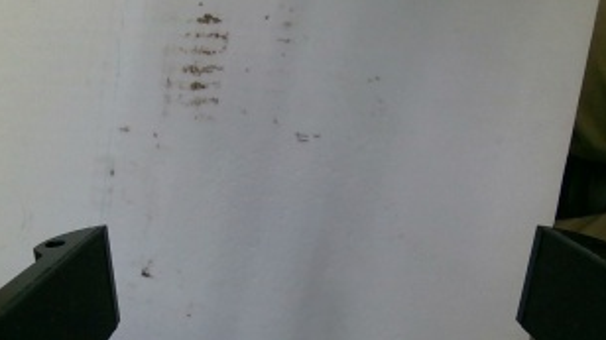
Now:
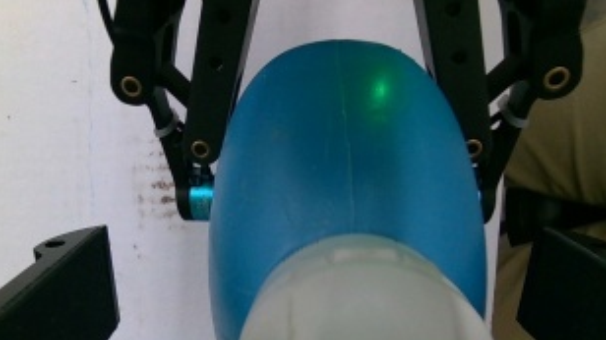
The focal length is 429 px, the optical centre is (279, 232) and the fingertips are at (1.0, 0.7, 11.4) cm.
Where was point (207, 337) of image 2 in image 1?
[218, 244]
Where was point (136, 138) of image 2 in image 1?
[174, 17]
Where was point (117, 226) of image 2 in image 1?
[139, 111]
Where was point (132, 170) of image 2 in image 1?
[164, 50]
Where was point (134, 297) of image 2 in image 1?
[146, 191]
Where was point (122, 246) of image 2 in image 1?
[141, 135]
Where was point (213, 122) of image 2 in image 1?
out of view
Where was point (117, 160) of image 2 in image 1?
[149, 38]
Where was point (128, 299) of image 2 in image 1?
[139, 194]
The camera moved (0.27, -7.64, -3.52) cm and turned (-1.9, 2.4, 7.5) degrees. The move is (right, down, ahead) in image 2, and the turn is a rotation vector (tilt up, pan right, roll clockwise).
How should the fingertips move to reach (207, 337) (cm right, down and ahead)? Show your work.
Same point in image 1: (218, 244)
Lens distortion: small
With the camera's turn undone = (218, 244) rotated by (1.9, -2.4, -7.5) degrees = (201, 239)
Shift in y = 239 − 337 = -98 px
Pixels from centre = 239 − 232 = 7 px
Depth = (focal length × move down − pixels from centre × move ahead) ÷ shift = (429 × (-7.64) − 7 × (-3.52)) ÷ (-98) = (-3277.56 − (-24.64)) ÷ (-98) = -3252.92 ÷ (-98) = 33.2 cm
Right of the camera = (x − centre x) × depth ÷ focal length = (207 − 279) × 33.2 ÷ 429 = -5.6 cm
Down from the camera = (y − centre y) × depth ÷ focal length = (337 − 232) × 33.2 ÷ 429 = 8.1 cm
Offset = (right, down, depth) − fingertips = (-5.6, 8.1, 33.2) − (1.0, 0.7, 11.4) = (-6.6, 7.4, 21.8) cm
Between the fingers? no
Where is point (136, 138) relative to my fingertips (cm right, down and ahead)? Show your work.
Same point in image 1: (174, 17)
Lens distortion: small
With the camera's turn undone = (174, 17) rotated by (1.9, -2.4, -7.5) degrees = (124, 13)
Shift in y = 13 − 138 = -125 px
Pixels from centre = 13 − 232 = -219 px
Depth = (focal length × move down − pixels from centre × move ahead) ÷ shift = (429 × (-7.64) − (-219) × (-3.52)) ÷ (-125) = (-3277.56 − 770.88) ÷ (-125) = -4048.44 ÷ (-125) = 32.4 cm
Right of the camera = (x − centre x) × depth ÷ focal length = (136 − 279) × 32.4 ÷ 429 = -10.8 cm
Down from the camera = (y − centre y) × depth ÷ focal length = (138 − 232) × 32.4 ÷ 429 = -7.1 cm
Offset = (right, down, depth) − fingertips = (-10.8, -7.1, 32.4) − (1.0, 0.7, 11.4) = (-11.8, -7.8, 21.0) cm
Between the fingers? no
